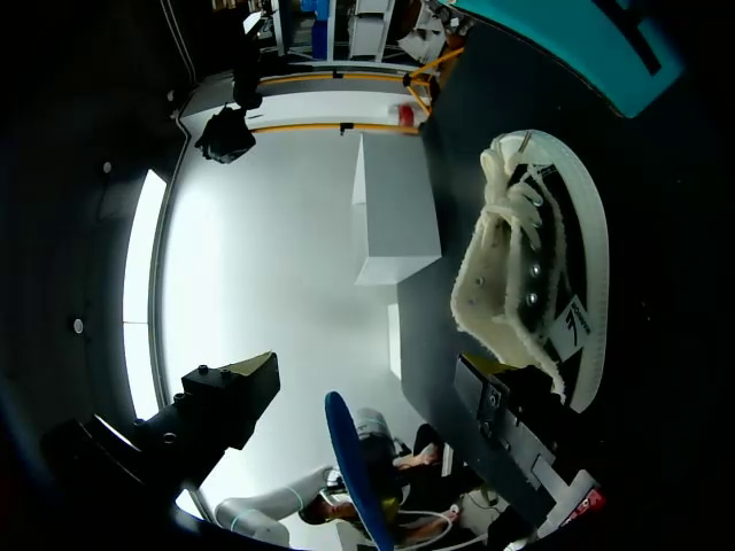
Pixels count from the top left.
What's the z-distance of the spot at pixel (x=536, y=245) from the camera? 12.6 cm
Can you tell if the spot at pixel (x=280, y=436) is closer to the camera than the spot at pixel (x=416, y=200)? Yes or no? no
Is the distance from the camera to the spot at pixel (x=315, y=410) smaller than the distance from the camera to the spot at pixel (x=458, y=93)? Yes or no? no
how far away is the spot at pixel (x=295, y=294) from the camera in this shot 161.2 cm
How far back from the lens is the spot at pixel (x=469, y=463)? 29.1 cm
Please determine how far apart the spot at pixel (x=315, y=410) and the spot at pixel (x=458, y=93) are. 180.9 cm
